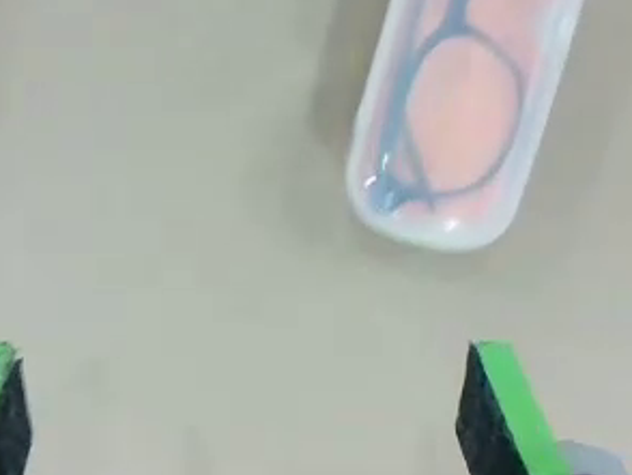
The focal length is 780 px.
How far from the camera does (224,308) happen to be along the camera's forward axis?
293mm

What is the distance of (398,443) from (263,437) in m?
0.056

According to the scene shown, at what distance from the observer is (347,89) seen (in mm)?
265

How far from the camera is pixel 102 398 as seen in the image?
307 mm

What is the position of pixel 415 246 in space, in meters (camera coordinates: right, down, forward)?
(0.037, 0.003, 0.287)

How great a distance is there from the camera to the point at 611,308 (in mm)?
299

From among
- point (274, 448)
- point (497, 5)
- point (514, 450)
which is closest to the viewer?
point (514, 450)

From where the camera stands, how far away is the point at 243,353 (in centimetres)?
30.0

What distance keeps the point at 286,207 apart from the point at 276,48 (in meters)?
0.057

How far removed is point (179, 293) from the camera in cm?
29.1

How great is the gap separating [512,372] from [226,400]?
19.8 cm

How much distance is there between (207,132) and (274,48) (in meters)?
0.038

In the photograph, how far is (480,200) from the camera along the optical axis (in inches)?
10.82

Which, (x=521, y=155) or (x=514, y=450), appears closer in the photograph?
(x=514, y=450)

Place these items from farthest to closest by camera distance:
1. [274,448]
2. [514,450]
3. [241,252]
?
[274,448], [241,252], [514,450]

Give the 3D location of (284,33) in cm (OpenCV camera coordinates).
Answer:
(-1.1, -6.9, 25.8)

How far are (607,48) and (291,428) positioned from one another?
0.634ft

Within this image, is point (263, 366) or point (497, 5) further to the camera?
point (263, 366)

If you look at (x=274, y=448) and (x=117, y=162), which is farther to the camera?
(x=274, y=448)

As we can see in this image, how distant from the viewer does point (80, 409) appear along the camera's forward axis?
30.9cm

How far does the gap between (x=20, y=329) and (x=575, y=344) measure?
22.3cm

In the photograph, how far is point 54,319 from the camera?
29.4 cm

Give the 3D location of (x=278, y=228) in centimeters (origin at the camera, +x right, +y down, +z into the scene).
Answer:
(-1.4, -0.3, 28.3)
